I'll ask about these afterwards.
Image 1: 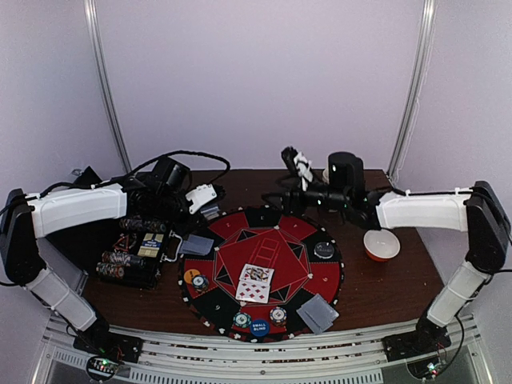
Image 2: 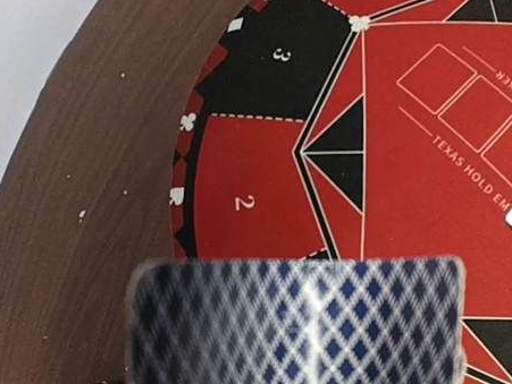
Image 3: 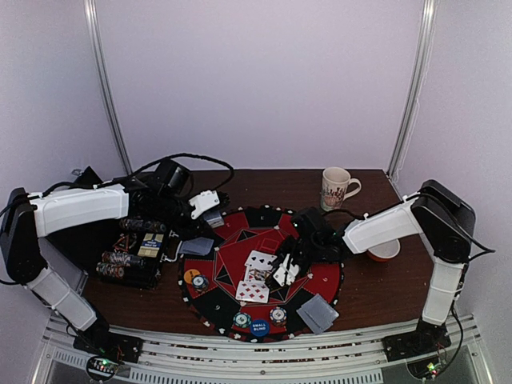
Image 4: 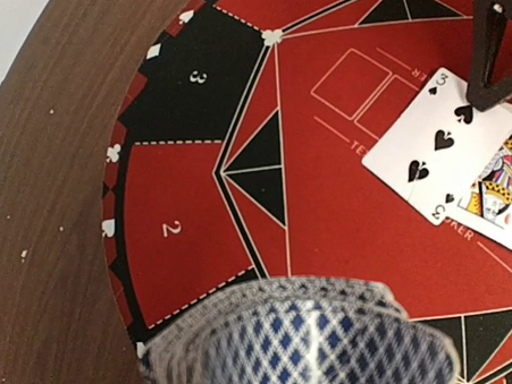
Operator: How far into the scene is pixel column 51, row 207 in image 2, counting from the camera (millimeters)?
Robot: 346 mm.
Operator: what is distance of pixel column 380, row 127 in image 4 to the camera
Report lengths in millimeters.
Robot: Estimated at 229 mm.
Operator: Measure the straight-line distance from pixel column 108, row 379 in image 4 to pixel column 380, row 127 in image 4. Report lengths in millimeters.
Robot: Straight line: 262 mm.
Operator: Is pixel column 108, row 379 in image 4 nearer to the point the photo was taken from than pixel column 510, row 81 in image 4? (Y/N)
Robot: N
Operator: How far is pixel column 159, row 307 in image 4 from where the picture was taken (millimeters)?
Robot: Its depth is about 245 mm.
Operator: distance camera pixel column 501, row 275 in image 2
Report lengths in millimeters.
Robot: The camera is 185 mm from pixel column 501, row 275 in image 2.
